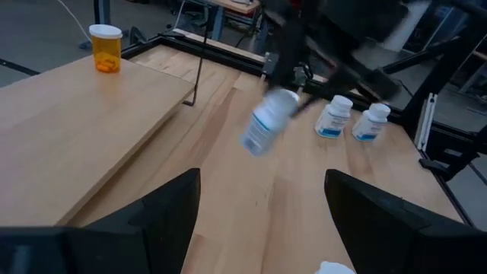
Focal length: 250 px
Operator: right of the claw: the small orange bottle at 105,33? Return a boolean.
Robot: false
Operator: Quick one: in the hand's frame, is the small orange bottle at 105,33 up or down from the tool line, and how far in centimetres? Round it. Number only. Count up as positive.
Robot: 8
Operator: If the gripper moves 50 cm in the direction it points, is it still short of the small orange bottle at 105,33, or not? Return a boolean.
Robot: false
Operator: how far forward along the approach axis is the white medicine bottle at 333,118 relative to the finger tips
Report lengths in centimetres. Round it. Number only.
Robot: 38
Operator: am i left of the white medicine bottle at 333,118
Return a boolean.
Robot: true
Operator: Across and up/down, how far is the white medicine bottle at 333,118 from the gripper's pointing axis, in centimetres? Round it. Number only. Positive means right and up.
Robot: 17, -7
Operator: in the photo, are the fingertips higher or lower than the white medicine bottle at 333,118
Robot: lower
